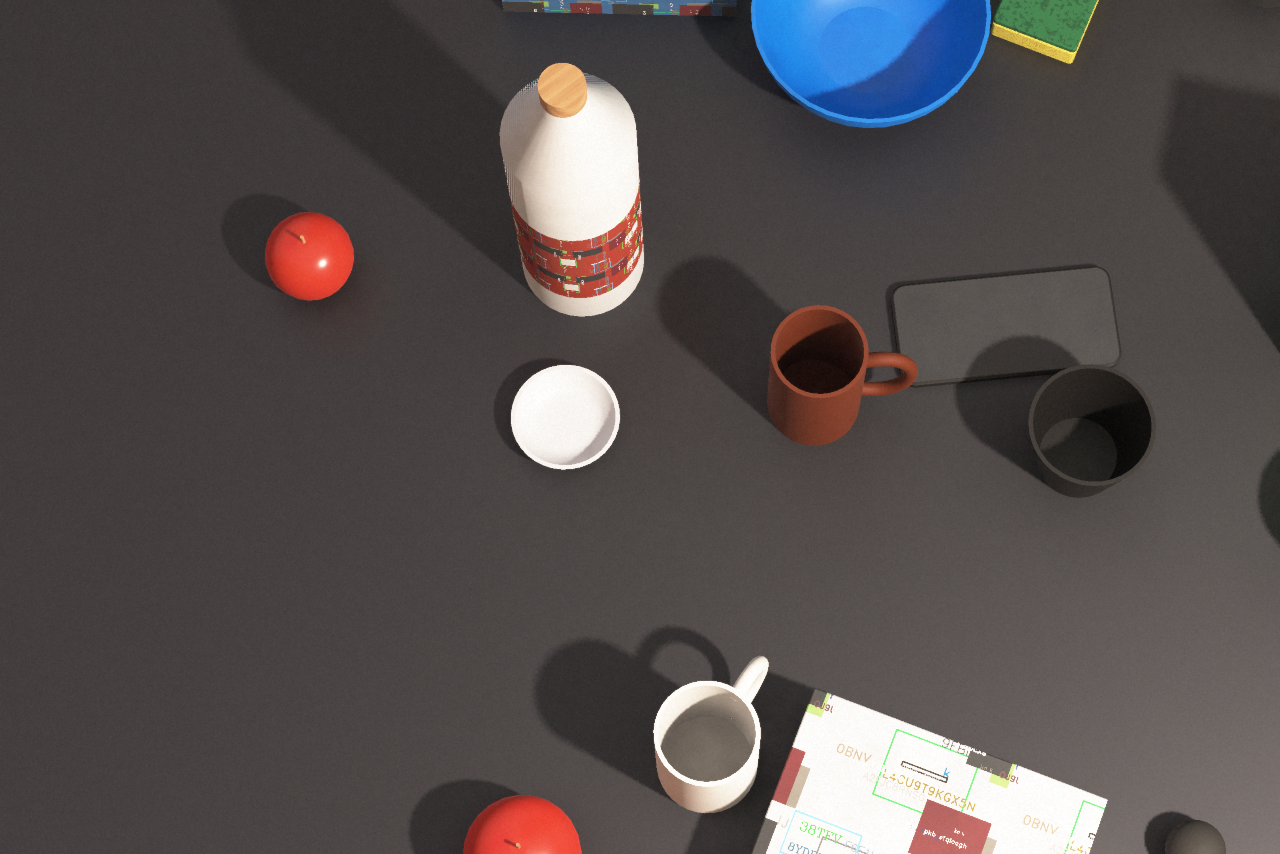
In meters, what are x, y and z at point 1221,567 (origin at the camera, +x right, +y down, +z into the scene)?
(0.404, 0.098, 1.941)

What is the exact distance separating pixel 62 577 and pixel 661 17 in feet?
1.957

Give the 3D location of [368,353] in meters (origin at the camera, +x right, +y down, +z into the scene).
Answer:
(-0.194, -0.053, 2.000)

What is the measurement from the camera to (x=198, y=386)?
1.996 meters

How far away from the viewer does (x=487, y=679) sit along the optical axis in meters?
1.931

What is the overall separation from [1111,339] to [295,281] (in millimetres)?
578

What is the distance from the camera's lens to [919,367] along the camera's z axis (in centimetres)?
197.9

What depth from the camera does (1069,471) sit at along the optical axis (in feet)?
6.428

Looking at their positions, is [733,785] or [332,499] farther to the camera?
[332,499]

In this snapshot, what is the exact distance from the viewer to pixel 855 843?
1.834 metres

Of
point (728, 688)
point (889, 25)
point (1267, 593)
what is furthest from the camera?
point (889, 25)

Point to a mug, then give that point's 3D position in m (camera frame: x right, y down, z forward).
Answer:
(710, 741), at (0.048, 0.215, 1.911)

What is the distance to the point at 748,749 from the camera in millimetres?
1908

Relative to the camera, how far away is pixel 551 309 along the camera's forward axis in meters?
2.007

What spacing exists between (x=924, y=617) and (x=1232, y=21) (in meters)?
0.507

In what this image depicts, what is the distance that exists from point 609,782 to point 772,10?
0.571 m

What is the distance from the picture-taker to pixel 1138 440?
191.6 centimetres

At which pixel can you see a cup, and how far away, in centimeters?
[1090, 429], 196.8 centimeters
